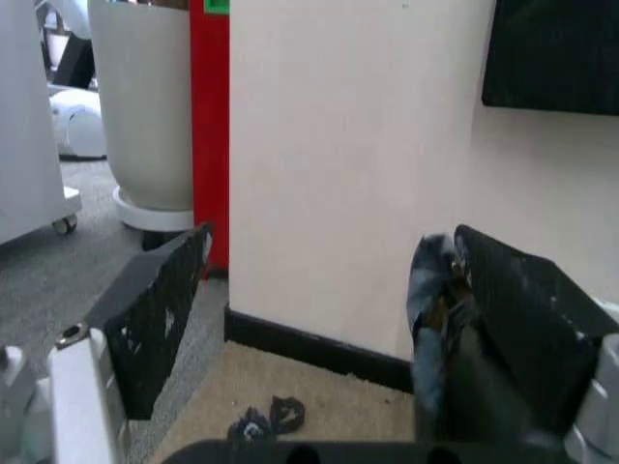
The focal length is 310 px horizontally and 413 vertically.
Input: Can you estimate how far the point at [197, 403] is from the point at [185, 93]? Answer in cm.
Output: ~57.3 centimetres
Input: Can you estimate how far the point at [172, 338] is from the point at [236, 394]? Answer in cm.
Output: ~51.3 centimetres
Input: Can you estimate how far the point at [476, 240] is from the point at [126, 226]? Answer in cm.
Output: ~117.7 centimetres
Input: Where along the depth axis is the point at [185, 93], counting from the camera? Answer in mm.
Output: ~808 millimetres
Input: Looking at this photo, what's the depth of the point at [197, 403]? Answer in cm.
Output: ~54.3 centimetres
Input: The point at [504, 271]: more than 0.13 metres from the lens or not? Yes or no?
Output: no
